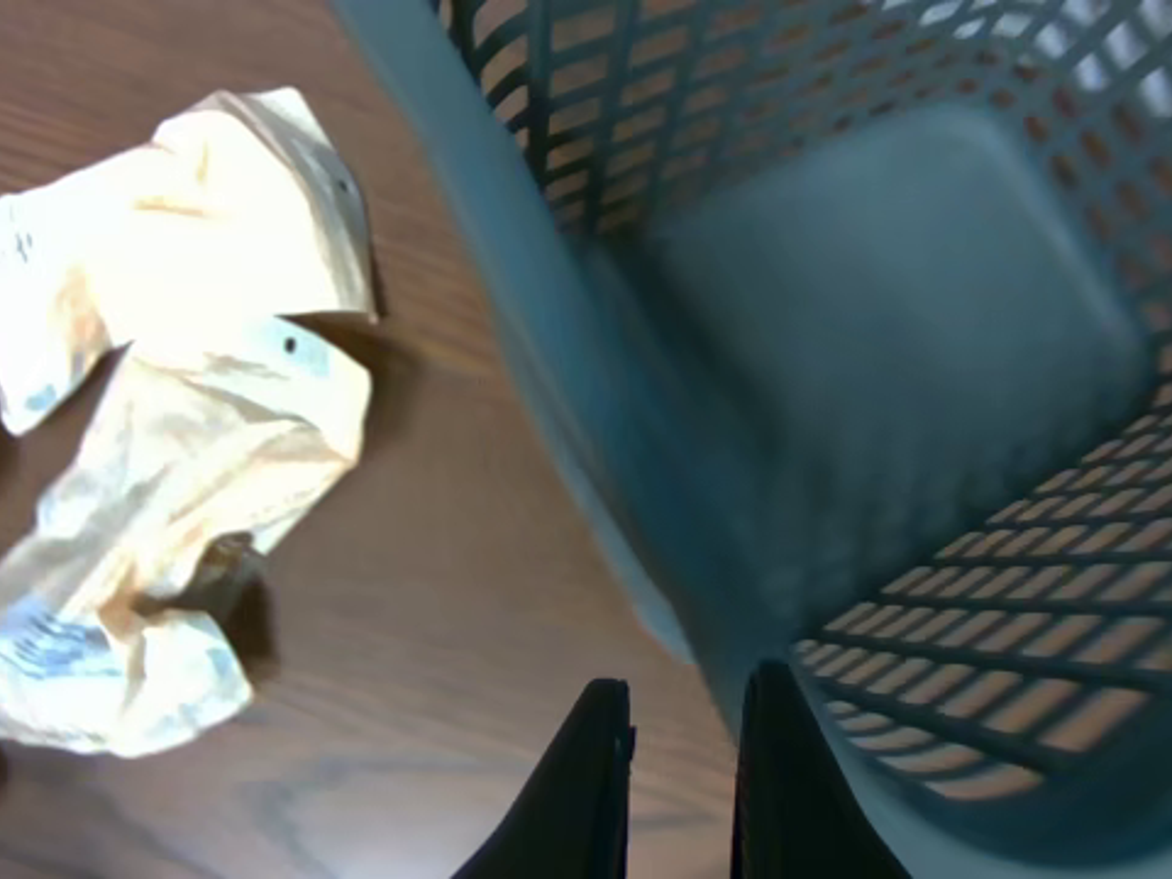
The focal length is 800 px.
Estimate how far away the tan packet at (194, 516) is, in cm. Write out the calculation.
Real span ≈ 20.7 cm
Endpoints: (27, 743), (323, 343)
Apparent span = sqrt((323 - 27)^2 + (743 - 343)^2) = 498 px
Depth = focal length * real span / apparent span = 800 * 20.7 / 498 = 33.3 cm
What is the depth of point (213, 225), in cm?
36.7
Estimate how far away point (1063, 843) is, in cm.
15.5
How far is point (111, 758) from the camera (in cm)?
35.2
